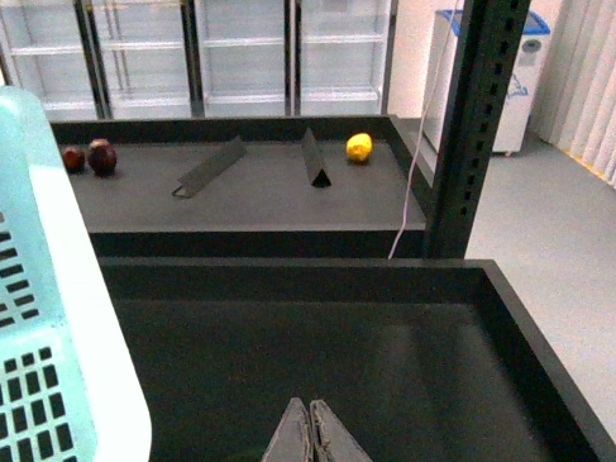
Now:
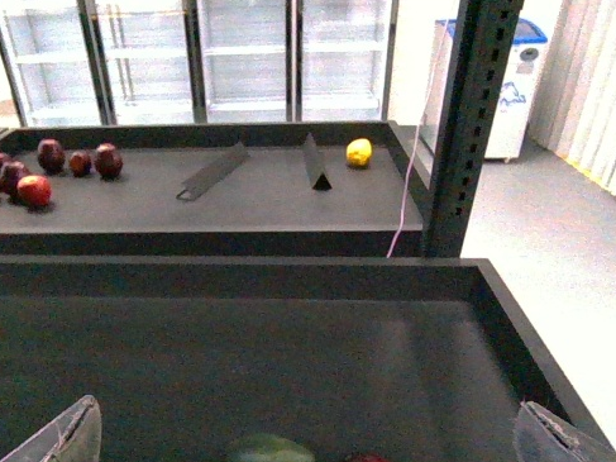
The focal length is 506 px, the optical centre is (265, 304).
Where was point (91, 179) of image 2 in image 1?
[84, 175]
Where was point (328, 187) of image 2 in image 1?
[327, 184]
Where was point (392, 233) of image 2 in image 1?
[394, 233]
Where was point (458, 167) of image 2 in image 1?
[463, 165]
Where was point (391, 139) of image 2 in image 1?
[392, 134]
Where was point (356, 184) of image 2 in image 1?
[356, 180]
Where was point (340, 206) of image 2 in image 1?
[341, 204]
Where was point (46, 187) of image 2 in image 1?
hidden
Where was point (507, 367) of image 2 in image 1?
[514, 374]
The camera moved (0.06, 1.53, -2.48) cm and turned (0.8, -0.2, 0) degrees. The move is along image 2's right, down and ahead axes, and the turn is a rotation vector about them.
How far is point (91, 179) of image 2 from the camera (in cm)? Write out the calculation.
In image 1: (84, 175)
Lens distortion: small
Corrected for the turn = (84, 175) rotated by (-0.8, 0.2, 0) degrees = (87, 183)
Shift in x = 87 − 91 = -4 px, too small to triangulate
Estimated depth ≈ 135.4 cm
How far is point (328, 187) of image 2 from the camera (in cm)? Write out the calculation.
In image 1: (327, 184)
Lens distortion: small
Corrected for the turn = (327, 184) rotated by (-0.8, 0.2, 0) degrees = (329, 191)
Shift in y = 191 − 187 = 4 px, too small to triangulate
Estimated depth ≈ 124.1 cm
